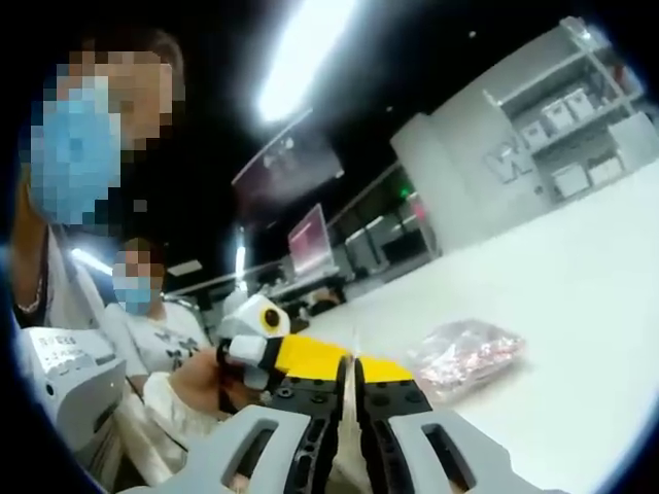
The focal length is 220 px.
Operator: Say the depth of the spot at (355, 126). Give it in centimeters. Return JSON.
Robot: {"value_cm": 267}
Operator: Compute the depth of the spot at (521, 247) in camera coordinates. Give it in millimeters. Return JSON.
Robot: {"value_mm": 410}
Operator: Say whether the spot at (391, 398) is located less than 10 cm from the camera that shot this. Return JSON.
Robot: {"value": true}
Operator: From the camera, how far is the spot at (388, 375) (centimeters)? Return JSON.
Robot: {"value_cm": 9}
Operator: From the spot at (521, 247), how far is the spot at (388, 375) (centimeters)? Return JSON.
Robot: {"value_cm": 53}
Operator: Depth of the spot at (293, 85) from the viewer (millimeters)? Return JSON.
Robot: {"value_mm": 1444}
